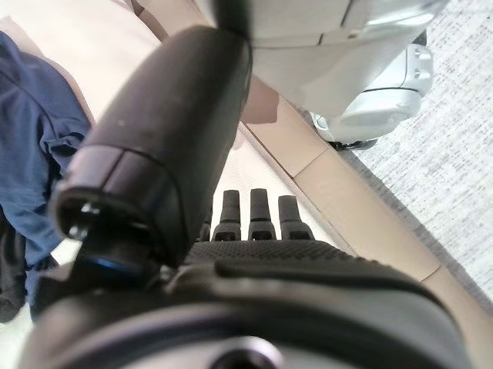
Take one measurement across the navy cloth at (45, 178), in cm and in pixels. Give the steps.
Actual span ≈ 24.3 cm
Edge pixels: (45, 62), (45, 258)
Span in the image = 258 - 62 = 196 px
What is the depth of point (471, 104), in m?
0.442
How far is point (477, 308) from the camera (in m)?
0.315
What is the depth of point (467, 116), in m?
0.446
